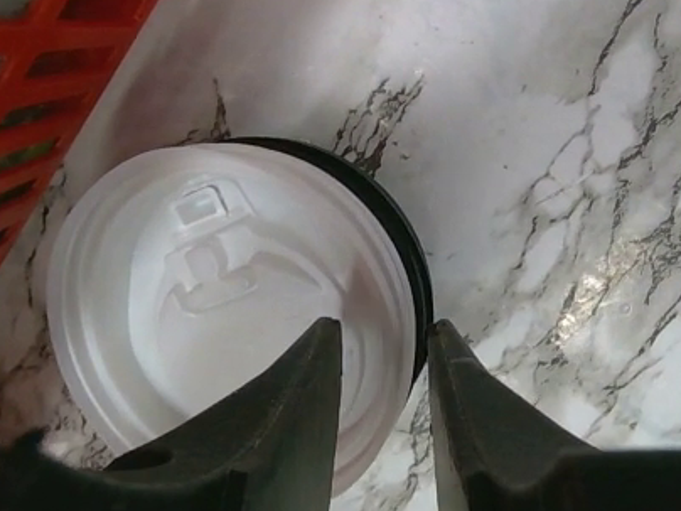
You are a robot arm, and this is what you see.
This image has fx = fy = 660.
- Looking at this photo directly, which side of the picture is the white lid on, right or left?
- Left
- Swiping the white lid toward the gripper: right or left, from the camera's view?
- Right
